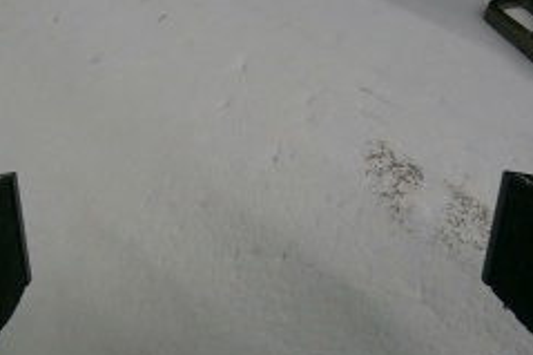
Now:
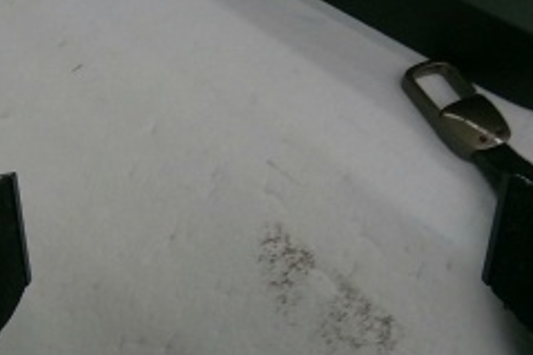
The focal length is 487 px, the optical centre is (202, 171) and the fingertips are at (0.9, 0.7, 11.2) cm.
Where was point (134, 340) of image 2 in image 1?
[249, 251]
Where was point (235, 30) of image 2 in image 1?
out of view
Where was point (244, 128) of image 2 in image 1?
[333, 61]
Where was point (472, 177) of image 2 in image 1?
out of view
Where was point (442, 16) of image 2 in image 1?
out of view
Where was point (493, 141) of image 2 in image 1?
out of view
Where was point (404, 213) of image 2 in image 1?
[508, 128]
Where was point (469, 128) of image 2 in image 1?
out of view
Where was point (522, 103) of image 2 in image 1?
out of view
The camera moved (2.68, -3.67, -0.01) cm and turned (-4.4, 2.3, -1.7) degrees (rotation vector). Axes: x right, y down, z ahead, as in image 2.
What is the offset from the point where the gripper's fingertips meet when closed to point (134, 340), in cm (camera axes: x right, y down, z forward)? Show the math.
Match in image 1: (249, 251)
Lens distortion: small
With the camera's turn undone = (249, 251) rotated by (4.4, -2.3, 1.7) degrees = (227, 214)
Parallax in y = 214 - 340 = -126 px
Pixels from centre = 214 - 171 = 43 px
Depth = (focal length * move down - pixels from centre * move ahead) / parallax = (487 * (-3.67) - 43 * (-0.01)) / (-126) = (-1787.29 - (-0.43)) / (-126) = -1786.86 / (-126) = 14.2 cm
Right of the camera = (x - centre x) * depth / focal length = (134 - 202) * 14.2 / 487 = -2.0 cm
Down from the camera = (y - centre y) * depth / focal length = (340 - 171) * 14.2 / 487 = 4.9 cm
Offset = (right, down, depth) - fingertips = (-2.0, 4.9, 14.2) - (0.9, 0.7, 11.2) = (-2.9, 4.2, 3.0) cm
If I closed now, would that point be between the fingertips? no
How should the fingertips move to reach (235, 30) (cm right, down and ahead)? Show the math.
Match in image 1: out of view, so can't triangulate
Estimated depth ≈ 19.8 cm
Right of the camera = (x - centre x) * depth / focal length = (235 - 202) * 19.8 / 487 = 1.3 cm
Down from the camera = (y - centre y) * depth / focal length = (30 - 171) * 19.8 / 487 = -5.7 cm
Offset = (right, down, depth) - fingertips = (1.3, -5.7, 19.8) - (0.9, 0.7, 11.2) = (0.4, -6.4, 8.6) cm
If I closed now, would that point be between the fingertips? no
